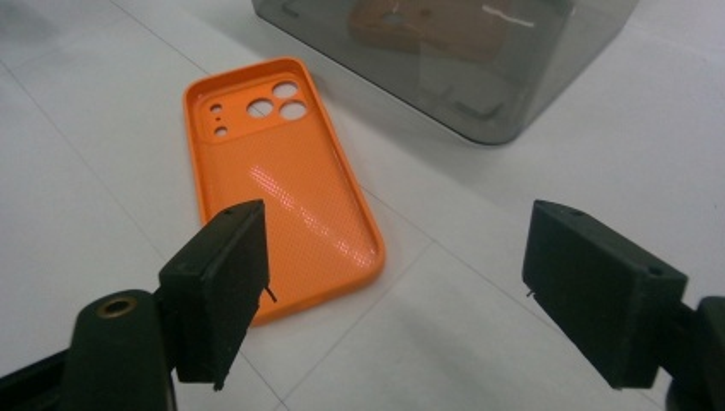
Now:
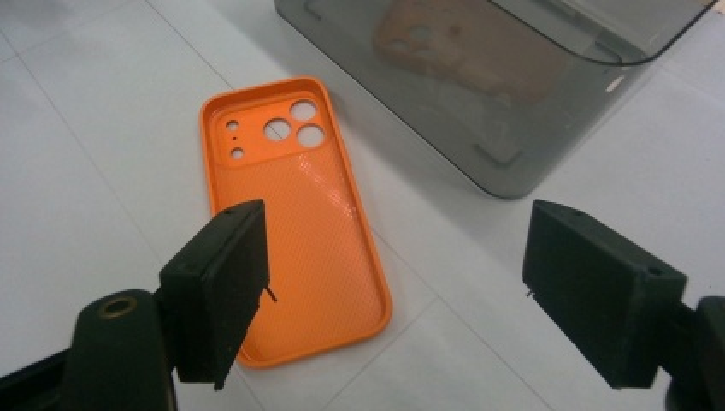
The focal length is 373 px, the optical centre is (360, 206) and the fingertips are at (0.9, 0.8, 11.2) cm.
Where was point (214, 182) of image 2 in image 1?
[199, 157]
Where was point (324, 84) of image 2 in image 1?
[304, 63]
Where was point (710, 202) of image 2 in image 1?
[699, 132]
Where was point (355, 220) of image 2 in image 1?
[344, 180]
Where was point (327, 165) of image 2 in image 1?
[311, 133]
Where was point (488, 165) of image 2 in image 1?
[472, 118]
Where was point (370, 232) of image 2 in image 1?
[360, 190]
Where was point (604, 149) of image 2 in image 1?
[585, 96]
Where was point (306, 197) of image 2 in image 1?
[292, 163]
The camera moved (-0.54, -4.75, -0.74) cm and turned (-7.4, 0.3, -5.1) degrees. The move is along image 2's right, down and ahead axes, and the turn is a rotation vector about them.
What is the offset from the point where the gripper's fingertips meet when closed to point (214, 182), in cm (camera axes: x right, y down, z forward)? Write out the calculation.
Match in image 1: (199, 157)
Lens distortion: small
Corrected for the turn = (199, 157) rotated by (7.4, -0.3, 5.1) degrees = (199, 92)
Shift in y = 92 - 182 = -90 px
Pixels from centre = 92 - 206 = -114 px
Depth = (focal length × move down - pixels from centre × move ahead) / shift = (373 × (-4.75) - (-114) × (-0.74)) / (-90) = (-1771.75 - 84.36) / (-90) = -1856.11 / (-90) = 20.6 cm
Right of the camera = (x - centre x) × depth / focal length = (214 - 360) × 20.6 / 373 = -8.1 cm
Down from the camera = (y - centre y) × depth / focal length = (182 - 206) × 20.6 / 373 = -1.3 cm
Offset = (right, down, depth) - fingertips = (-8.1, -1.3, 20.6) - (0.9, 0.8, 11.2) = (-9.0, -2.1, 9.4) cm
If I closed now, would that point be between the fingertips? no
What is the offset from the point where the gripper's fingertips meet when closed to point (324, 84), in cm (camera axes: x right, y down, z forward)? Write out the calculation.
Match in image 1: (304, 63)
Lens distortion: small
Corrected for the turn = (304, 63) rotated by (7.4, -0.3, 5.1) degrees = (314, 0)
Shift in y = 0 - 84 = -84 px
Pixels from centre = 0 - 206 = -206 px
Depth = (focal length × move down - pixels from centre × move ahead) / shift = (373 × (-4.75) - (-206) × (-0.74)) / (-84) = (-1771.75 - 152.44) / (-84) = -1924.19 / (-84) = 22.9 cm
Right of the camera = (x - centre x) × depth / focal length = (324 - 360) × 22.9 / 373 = -2.2 cm
Down from the camera = (y - centre y) × depth / focal length = (84 - 206) × 22.9 / 373 = -7.5 cm
Offset = (right, down, depth) - fingertips = (-2.2, -7.5, 22.9) - (0.9, 0.8, 11.2) = (-3.1, -8.3, 11.7) cm
If I closed now, would that point be between the fingertips? no
